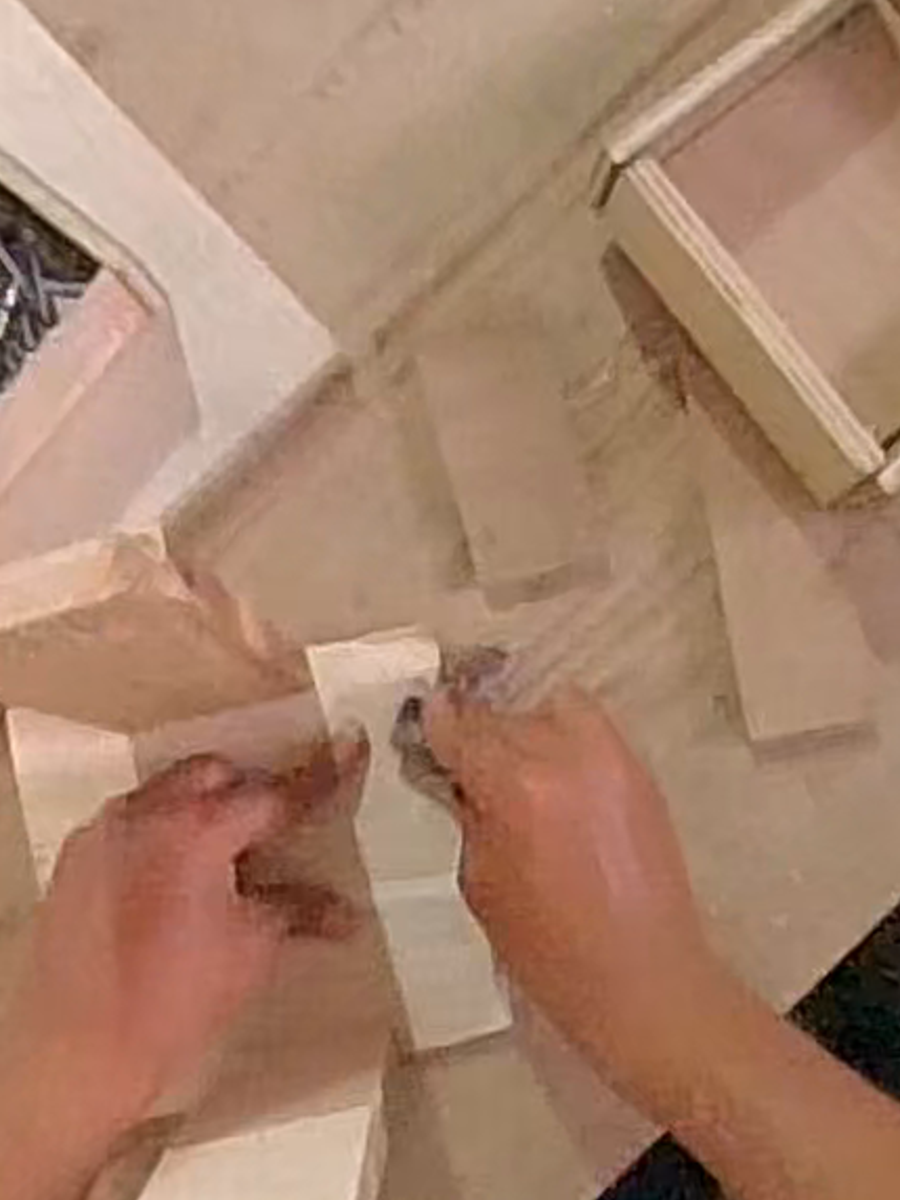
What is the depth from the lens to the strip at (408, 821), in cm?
56.0
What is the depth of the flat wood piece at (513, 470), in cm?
56.7
